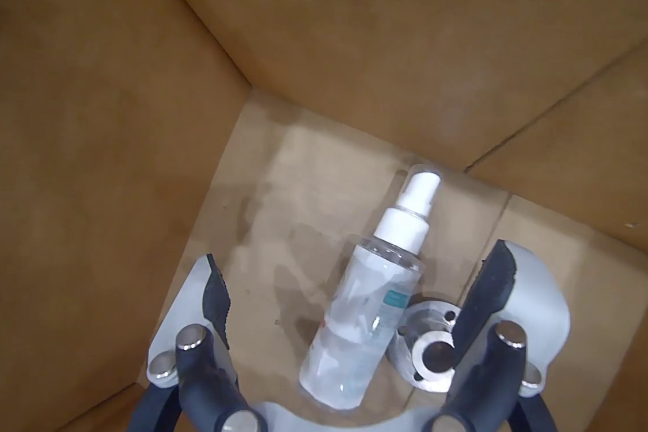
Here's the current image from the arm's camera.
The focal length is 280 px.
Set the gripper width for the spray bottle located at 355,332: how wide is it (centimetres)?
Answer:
4cm.
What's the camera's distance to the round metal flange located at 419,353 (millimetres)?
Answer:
155mm.
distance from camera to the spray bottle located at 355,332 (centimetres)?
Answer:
14cm.
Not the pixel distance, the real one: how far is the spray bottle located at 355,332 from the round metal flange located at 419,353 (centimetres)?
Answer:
4cm.
